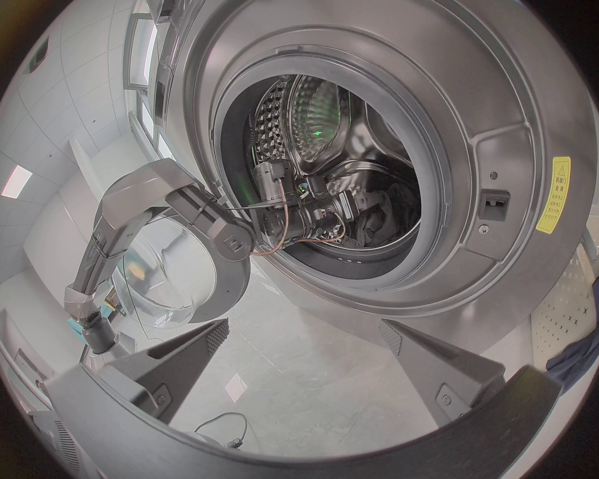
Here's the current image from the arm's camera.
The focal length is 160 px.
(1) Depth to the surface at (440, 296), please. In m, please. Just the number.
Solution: 0.145
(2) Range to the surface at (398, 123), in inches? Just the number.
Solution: 3.0
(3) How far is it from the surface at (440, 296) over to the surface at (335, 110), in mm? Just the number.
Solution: 423
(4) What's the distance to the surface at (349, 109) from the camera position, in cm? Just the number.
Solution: 29.5
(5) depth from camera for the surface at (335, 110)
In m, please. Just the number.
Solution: 0.323
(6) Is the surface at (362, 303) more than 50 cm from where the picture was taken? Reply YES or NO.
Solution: NO
